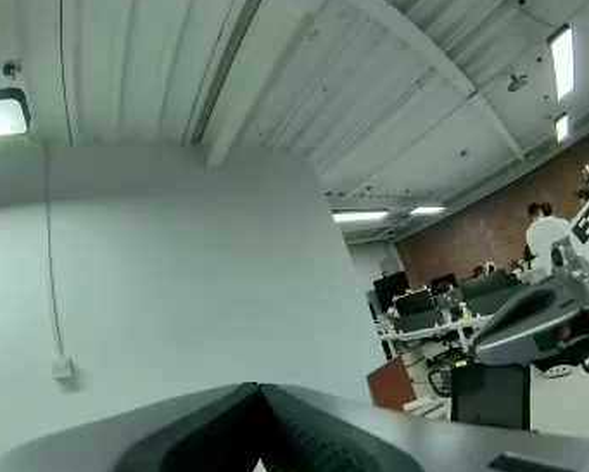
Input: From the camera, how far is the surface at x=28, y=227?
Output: Approx. 0.93 metres.
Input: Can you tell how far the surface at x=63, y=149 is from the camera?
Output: Approx. 1.20 metres.
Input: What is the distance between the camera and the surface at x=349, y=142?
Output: Approx. 2.41 metres.
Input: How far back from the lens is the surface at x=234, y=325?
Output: Approx. 1.38 metres.
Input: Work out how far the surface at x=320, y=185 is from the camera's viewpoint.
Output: Approx. 2.44 metres.
